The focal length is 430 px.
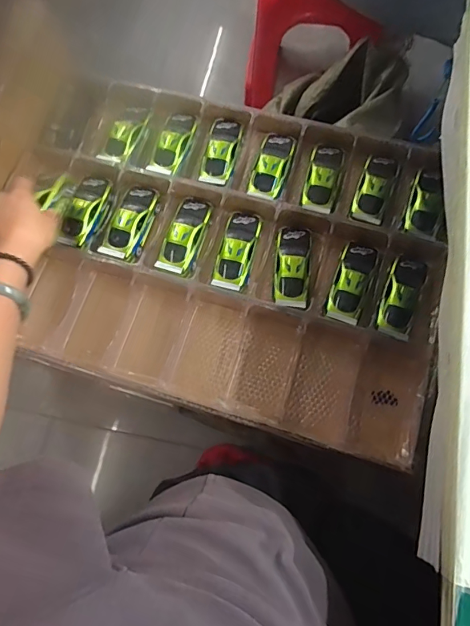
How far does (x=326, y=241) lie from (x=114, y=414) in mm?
741

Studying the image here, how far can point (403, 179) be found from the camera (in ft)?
2.125

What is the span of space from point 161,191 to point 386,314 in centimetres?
37.2

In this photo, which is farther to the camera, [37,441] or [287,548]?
[37,441]

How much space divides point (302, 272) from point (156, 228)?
22.7 centimetres

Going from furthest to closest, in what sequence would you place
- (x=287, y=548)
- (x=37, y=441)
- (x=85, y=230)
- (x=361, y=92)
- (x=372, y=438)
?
(x=37, y=441) → (x=361, y=92) → (x=85, y=230) → (x=372, y=438) → (x=287, y=548)

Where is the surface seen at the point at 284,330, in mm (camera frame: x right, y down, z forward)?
(69, 24, 586)

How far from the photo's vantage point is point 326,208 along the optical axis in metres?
0.617

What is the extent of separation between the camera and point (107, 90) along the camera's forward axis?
672 millimetres

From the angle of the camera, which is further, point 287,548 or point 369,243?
point 369,243

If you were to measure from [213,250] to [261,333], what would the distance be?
0.140m

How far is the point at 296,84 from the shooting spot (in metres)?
0.989

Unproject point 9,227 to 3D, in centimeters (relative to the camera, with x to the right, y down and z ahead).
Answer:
(-24.1, -9.2, 45.7)

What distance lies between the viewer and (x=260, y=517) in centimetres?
38.5

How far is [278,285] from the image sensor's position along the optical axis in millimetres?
589

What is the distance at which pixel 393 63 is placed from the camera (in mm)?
874

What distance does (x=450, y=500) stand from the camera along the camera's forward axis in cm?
31.6

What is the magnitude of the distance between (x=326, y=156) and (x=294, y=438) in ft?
1.375

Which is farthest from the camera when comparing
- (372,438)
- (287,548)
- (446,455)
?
(372,438)

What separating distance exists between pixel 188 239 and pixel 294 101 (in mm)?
577

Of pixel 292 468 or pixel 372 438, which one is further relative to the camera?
pixel 372 438

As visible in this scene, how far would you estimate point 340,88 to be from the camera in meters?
0.936

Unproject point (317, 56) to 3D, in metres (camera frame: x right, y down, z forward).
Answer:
(0.266, -0.829, 1.378)
